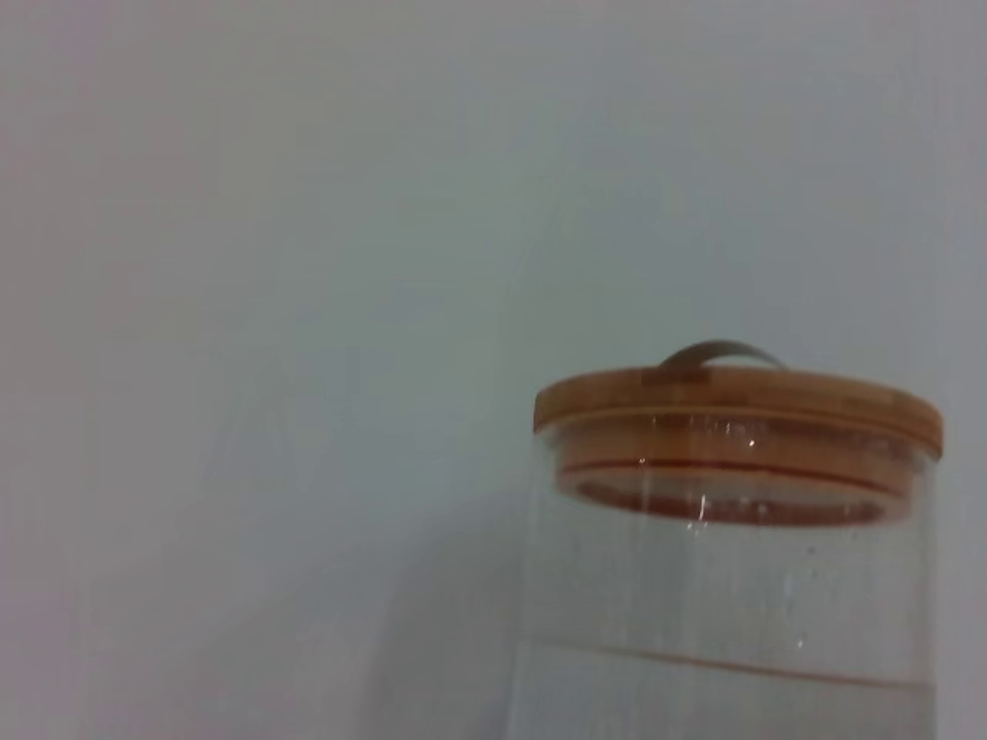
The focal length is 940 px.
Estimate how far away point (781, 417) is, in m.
0.292
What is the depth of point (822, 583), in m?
0.352
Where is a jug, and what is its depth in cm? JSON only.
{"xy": [728, 566], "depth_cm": 32.7}
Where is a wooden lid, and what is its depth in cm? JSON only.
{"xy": [683, 386], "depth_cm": 29.8}
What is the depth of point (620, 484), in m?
0.324
